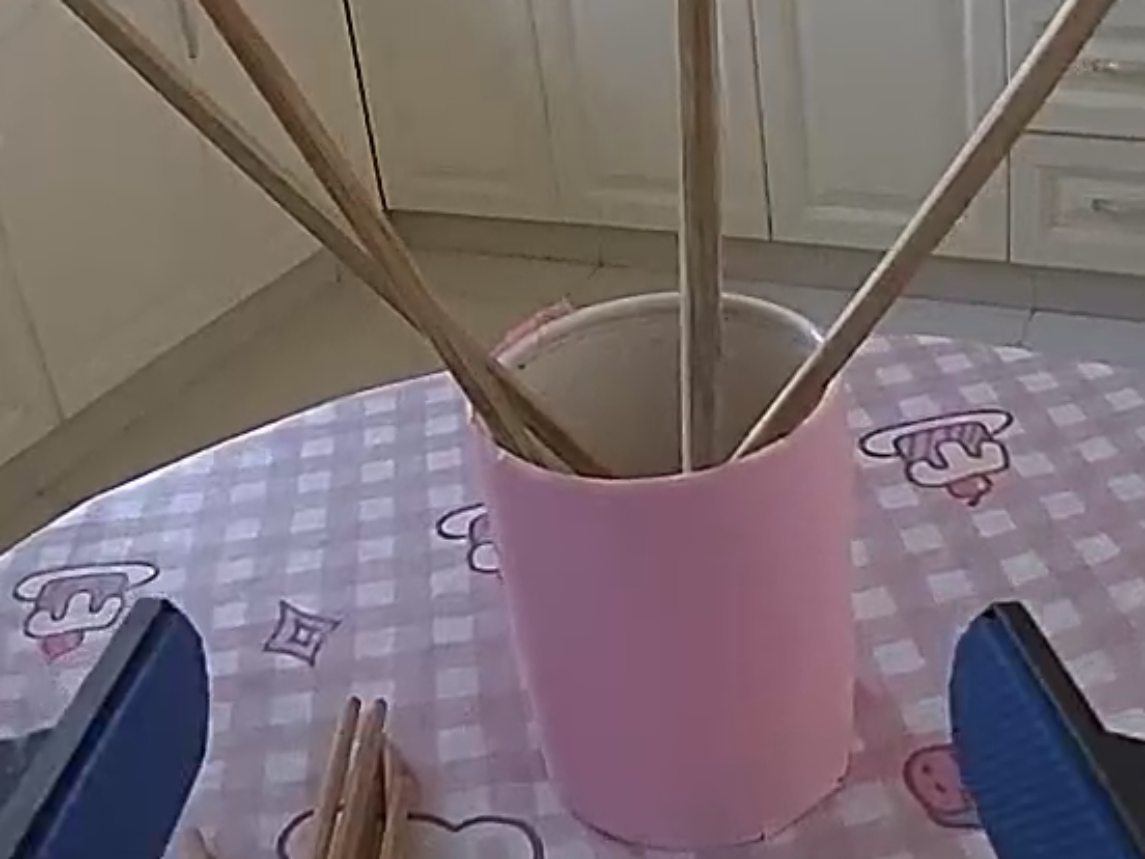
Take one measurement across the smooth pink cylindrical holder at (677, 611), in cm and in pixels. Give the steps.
True span ≈ 13.1 cm
Opposite edges: (630, 300), (745, 840)
Span in the image = √((745 - 630)² + (840 - 300)²) = 552 px
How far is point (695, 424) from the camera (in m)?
0.232
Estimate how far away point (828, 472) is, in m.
0.255
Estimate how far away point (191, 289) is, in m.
2.060
